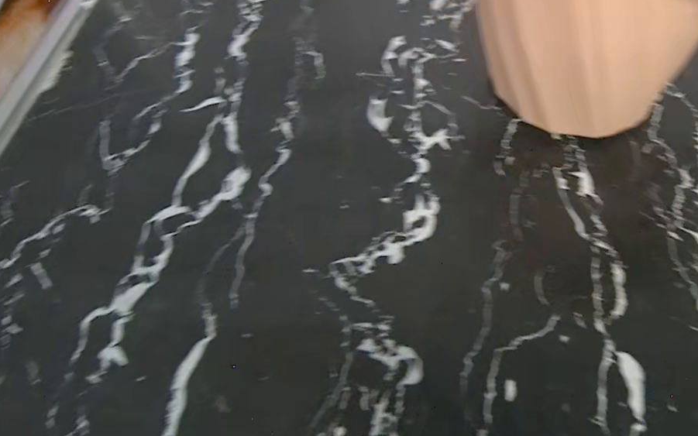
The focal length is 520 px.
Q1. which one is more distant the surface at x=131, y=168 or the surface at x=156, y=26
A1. The surface at x=156, y=26 is more distant.

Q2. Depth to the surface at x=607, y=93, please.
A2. Approximately 230 millimeters.

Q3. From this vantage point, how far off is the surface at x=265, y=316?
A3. Roughly 261 millimeters.

